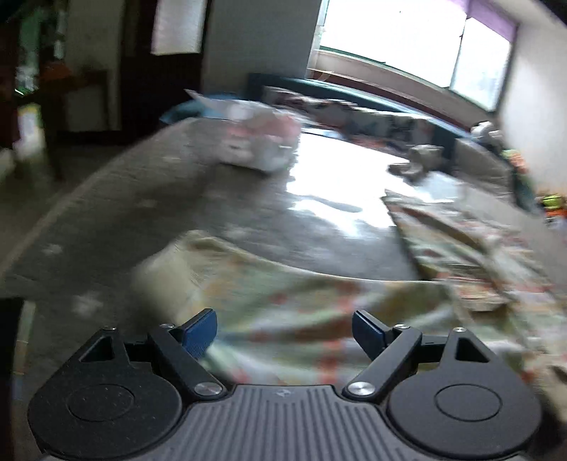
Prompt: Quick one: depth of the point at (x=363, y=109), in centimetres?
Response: 147.3 centimetres

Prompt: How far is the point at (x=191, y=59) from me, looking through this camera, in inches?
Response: 64.1 inches

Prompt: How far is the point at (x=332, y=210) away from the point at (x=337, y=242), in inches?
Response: 2.4 inches

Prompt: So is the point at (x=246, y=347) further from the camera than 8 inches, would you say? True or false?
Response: False

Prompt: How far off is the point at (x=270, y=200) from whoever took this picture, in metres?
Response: 0.291 metres

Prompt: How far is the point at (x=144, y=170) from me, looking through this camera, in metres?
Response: 0.305 metres

